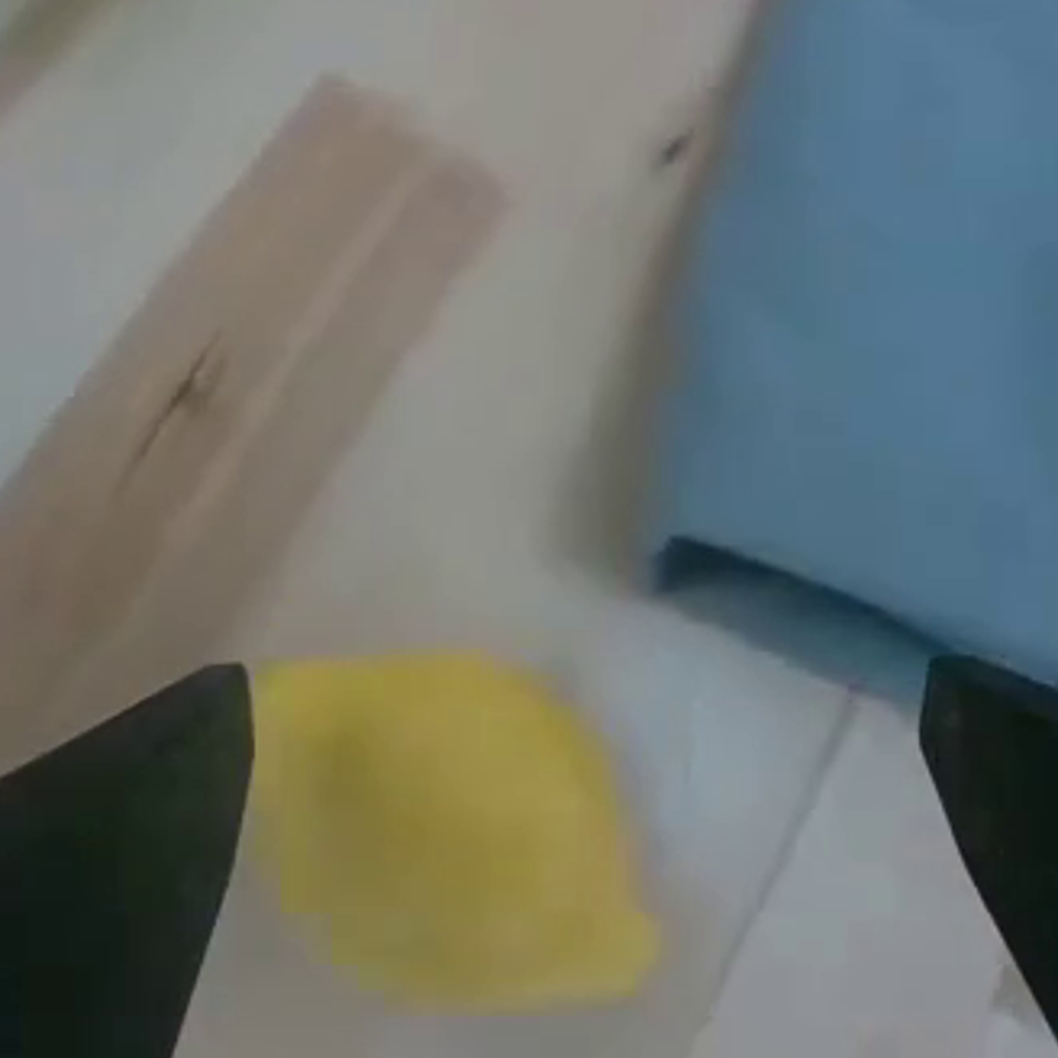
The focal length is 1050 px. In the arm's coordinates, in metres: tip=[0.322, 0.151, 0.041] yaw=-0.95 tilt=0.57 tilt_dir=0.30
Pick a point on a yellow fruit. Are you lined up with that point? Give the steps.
Yellow fruit: at (446, 820)
Where the gripper would land: (497, 699)
Error right in the image ≈ -0.007 m
Error up in the image ≈ -0.017 m
Image right, in the arm's axes = (cos(yaw), sin(yaw)) = (cos(-0.95), sin(-0.95)) = (0.582, -0.813)
Image up, in the arm's axes = (-sin(yaw), cos(yaw)) = (0.813, 0.582)
Move = error right * image right + error up * image up = -0.007 * (0.582, -0.813) + (-0.017) * (0.813, 0.582) = (-0.018, -0.004) m
Target = tip + move = (0.322, 0.151) + (-0.018, -0.004) = (0.304, 0.147) m
Distance to move = sqrt((-0.018)^2 + (-0.004)^2) = 0.018 m
Lined up (within 0.02 m)? 0.018 < 0.02, so yes
